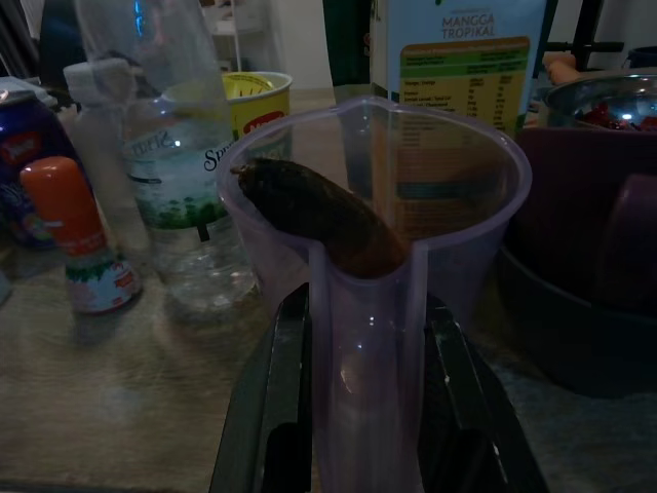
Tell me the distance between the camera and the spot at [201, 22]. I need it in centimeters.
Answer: 20.8 centimetres from the camera.
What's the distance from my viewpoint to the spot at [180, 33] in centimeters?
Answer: 20.1 centimetres, roughly.
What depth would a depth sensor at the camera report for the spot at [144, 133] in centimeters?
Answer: 21.4 centimetres from the camera.
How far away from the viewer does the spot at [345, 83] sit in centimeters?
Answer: It's about 34.2 centimetres away.
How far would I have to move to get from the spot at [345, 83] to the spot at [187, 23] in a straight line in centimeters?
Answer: ~16.5 centimetres
